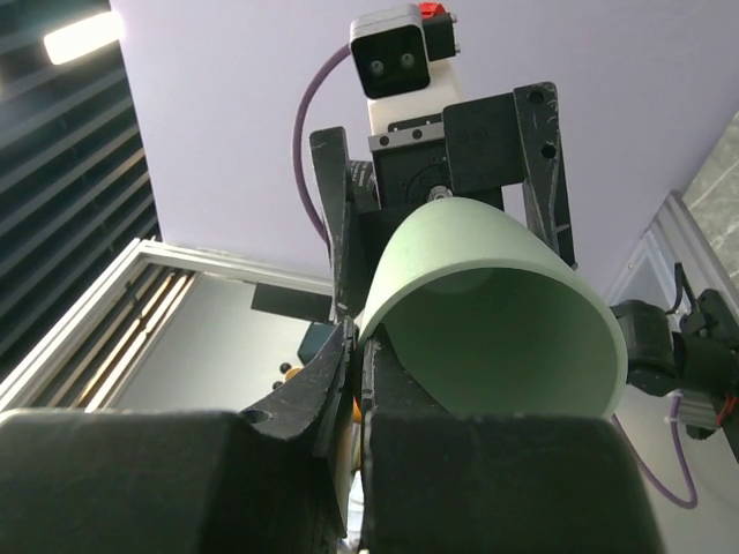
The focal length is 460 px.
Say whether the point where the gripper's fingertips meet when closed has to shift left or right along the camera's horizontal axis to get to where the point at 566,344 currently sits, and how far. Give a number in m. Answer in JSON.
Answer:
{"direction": "right", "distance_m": 0.069}

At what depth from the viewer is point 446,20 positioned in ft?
0.821

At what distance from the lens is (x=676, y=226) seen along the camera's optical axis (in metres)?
0.648

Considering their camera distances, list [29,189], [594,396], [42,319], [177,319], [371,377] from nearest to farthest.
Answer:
[371,377] → [594,396] → [29,189] → [42,319] → [177,319]

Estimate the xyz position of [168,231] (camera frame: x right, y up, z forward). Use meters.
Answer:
(-0.419, 0.086, 0.900)

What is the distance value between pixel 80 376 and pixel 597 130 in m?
3.087

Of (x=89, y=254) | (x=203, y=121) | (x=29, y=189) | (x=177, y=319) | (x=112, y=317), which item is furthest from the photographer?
(x=177, y=319)

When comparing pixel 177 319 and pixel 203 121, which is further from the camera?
pixel 177 319

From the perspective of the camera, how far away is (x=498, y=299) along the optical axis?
0.665ft

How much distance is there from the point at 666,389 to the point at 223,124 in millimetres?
702

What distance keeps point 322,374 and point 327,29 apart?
2.008 feet

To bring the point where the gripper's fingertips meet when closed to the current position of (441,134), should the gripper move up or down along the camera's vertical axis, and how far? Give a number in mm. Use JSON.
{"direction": "up", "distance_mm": 100}

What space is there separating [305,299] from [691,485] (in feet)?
2.528

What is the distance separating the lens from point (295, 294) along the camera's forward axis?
3.398ft

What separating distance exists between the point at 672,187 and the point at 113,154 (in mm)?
2721

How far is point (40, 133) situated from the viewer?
6.908ft

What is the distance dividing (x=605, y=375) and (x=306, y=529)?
4.03 inches

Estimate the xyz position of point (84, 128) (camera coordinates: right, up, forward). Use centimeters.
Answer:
(-146.6, 73.1, 224.2)

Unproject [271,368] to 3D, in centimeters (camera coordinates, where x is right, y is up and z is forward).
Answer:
(-70.2, -62.2, 299.7)

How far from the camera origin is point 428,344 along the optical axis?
0.191 meters

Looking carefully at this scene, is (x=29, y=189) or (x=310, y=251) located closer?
(x=310, y=251)

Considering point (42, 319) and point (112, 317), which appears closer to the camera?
point (42, 319)

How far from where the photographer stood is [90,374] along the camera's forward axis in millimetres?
2778

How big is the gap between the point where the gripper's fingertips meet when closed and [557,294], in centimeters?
7.1

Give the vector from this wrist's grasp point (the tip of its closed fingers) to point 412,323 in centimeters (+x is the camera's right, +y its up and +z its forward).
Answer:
(2.0, -0.3, 4.9)

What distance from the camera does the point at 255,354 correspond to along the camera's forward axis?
10.110 feet

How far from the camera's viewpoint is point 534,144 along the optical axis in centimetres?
22.8
